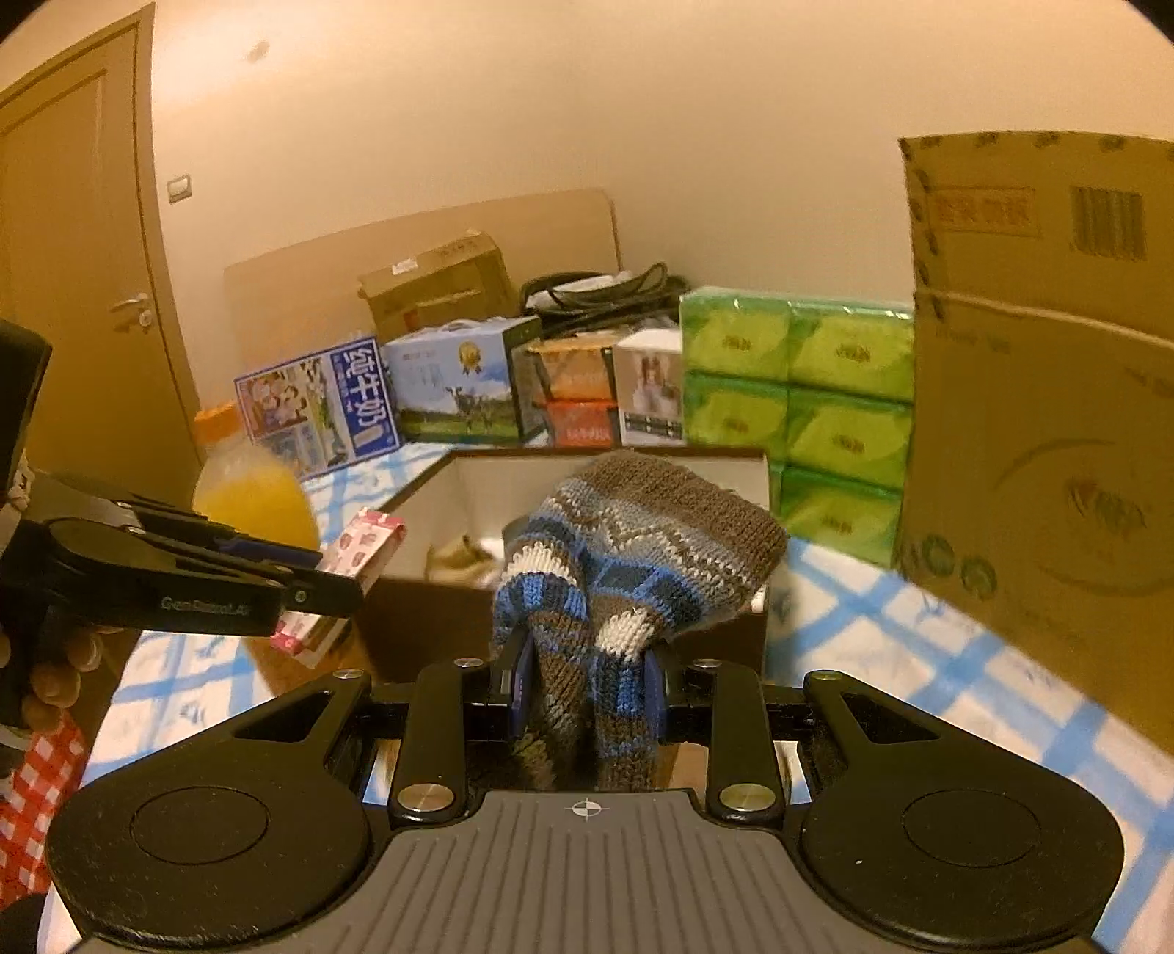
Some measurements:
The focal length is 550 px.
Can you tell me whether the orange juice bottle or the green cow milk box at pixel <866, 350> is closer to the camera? Looks like the orange juice bottle.
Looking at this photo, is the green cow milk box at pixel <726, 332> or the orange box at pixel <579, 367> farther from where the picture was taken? I'd go with the orange box.
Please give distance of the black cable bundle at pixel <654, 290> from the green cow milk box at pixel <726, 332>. Best guess: 1.028 metres.
